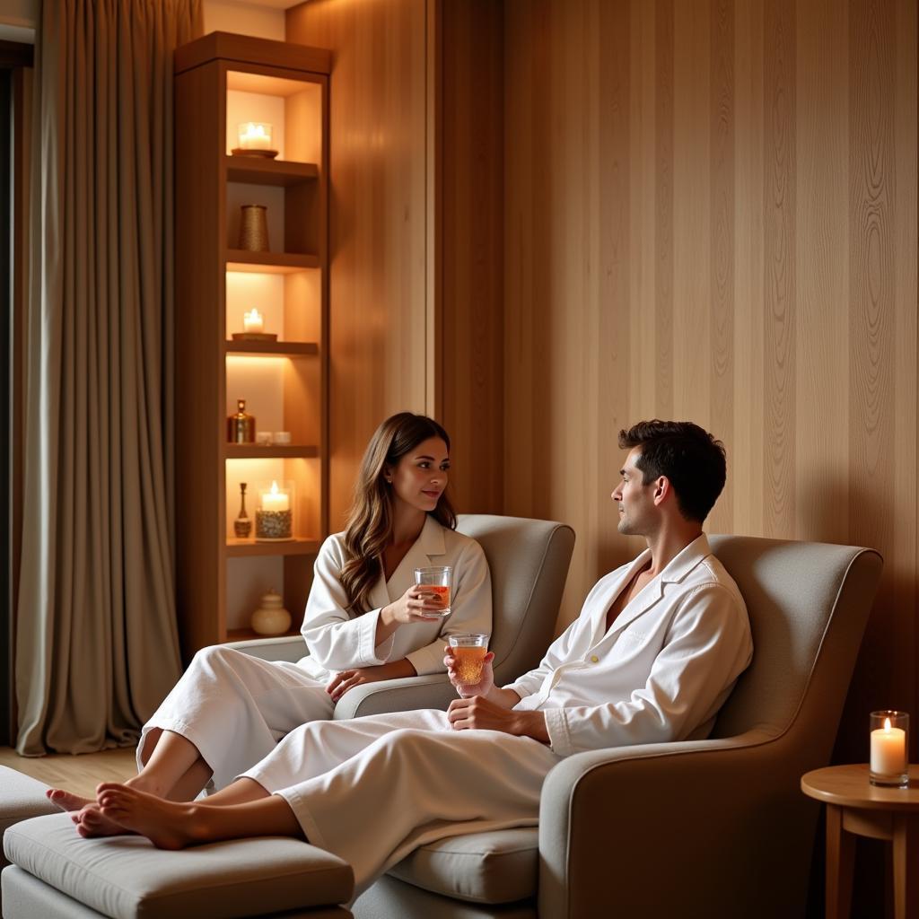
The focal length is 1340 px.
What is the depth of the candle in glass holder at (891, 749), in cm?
256.6
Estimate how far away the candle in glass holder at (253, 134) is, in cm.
494.9
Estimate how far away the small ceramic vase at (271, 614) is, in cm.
507.0
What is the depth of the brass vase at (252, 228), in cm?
498.0
